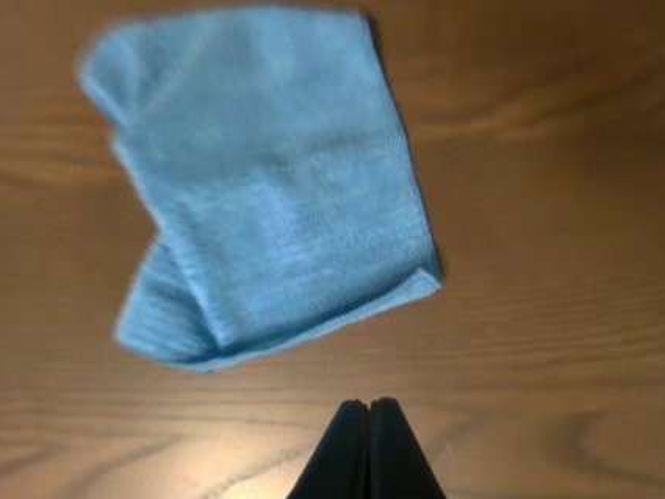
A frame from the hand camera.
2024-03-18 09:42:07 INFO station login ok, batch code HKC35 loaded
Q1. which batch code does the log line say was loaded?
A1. the batch code loaded was HKC35.

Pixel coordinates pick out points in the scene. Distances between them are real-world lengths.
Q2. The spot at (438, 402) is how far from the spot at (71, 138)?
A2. about 0.311 m

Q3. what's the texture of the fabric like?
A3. it has a fine ribbed texture.

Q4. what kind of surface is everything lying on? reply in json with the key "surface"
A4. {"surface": "wooden tabletop"}

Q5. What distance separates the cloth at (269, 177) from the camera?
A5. about 0.321 m

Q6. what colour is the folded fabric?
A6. light blue

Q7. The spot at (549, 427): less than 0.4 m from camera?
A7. yes

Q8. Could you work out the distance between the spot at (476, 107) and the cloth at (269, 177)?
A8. about 0.144 m

